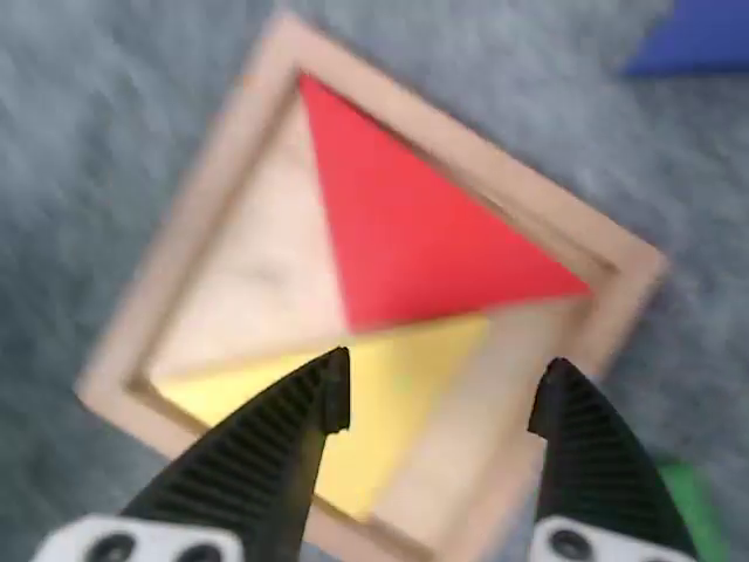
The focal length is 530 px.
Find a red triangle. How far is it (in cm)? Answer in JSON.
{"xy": [423, 252], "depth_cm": 15.0}
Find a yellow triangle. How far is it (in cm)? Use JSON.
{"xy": [406, 365], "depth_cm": 15.4}
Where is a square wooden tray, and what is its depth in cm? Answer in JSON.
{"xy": [623, 268], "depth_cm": 14.3}
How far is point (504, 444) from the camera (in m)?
0.15
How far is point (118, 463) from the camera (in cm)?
16.2
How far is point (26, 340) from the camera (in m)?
0.16
